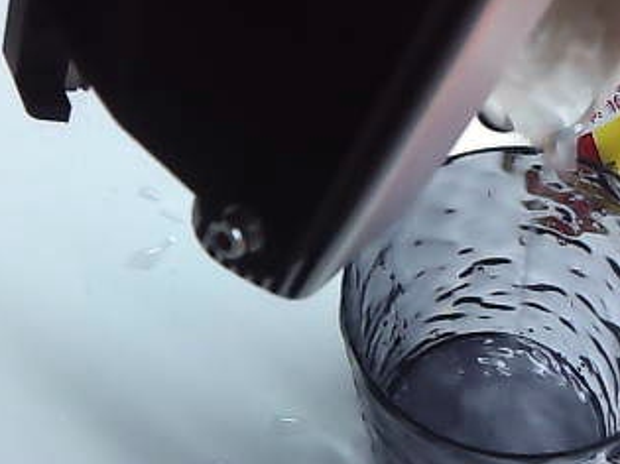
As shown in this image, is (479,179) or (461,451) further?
(479,179)

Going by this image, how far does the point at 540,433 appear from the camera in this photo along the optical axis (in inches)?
10.23

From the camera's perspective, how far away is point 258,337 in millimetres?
297

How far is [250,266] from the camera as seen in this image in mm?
123

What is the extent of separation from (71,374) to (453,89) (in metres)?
0.23

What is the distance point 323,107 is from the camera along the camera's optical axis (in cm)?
10.5

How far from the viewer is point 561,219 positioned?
0.719 ft

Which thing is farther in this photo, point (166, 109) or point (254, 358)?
point (254, 358)

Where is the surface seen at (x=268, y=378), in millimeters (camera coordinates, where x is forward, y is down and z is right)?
(289, 47, -13)

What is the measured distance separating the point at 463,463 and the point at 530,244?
78mm

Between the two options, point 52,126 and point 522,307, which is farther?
point 52,126

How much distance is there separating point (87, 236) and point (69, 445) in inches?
3.01

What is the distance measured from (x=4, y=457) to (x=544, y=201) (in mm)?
184

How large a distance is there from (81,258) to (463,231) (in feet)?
0.49

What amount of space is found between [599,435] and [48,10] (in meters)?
0.20

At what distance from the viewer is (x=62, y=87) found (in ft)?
0.67

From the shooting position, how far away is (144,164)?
1.116 feet

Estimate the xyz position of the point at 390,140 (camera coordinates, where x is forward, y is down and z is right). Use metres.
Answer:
(0.104, -0.010, 0.009)

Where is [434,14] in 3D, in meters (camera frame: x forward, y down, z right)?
(0.092, -0.022, 0.013)

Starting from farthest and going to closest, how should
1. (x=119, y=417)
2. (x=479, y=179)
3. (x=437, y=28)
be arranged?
1. (x=119, y=417)
2. (x=479, y=179)
3. (x=437, y=28)

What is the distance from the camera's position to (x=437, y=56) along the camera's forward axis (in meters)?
0.10

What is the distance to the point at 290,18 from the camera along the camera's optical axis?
101 mm

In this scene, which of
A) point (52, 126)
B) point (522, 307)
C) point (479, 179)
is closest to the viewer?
point (479, 179)
